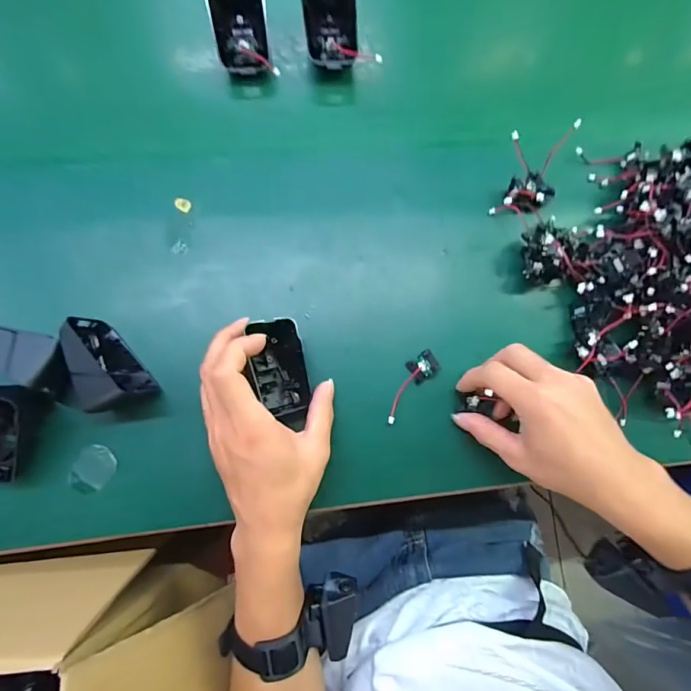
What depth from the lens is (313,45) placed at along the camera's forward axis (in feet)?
1.245

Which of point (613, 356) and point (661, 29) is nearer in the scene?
point (613, 356)

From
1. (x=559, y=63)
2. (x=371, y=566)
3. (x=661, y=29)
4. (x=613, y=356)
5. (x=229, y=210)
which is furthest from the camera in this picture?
(x=559, y=63)

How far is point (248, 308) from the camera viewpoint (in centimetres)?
35.0

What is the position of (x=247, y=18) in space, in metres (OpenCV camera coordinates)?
(-0.080, -0.273, 0.388)

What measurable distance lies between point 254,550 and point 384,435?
13.3 centimetres

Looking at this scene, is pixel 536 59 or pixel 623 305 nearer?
pixel 623 305

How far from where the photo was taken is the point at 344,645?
0.316 meters

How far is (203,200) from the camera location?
1.205ft

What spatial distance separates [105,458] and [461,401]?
0.284 meters

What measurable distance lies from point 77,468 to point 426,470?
27.4 centimetres

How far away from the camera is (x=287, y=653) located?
0.289 m

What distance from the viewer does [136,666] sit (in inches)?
10.78

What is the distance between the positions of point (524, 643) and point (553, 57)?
947 mm

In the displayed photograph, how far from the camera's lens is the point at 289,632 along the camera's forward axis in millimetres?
289

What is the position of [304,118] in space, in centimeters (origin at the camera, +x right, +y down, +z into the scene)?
(-3.5, -20.6, 41.0)

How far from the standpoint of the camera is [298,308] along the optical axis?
35.3cm

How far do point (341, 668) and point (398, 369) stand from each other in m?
0.306

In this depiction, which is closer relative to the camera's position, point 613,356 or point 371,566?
point 613,356

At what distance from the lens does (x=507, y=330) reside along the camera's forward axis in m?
0.352

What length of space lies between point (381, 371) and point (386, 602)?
0.246 meters

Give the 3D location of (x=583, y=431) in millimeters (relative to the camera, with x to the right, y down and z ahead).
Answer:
(155, 56, 252)

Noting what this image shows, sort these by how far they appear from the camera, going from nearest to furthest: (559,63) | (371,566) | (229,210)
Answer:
(229,210), (371,566), (559,63)
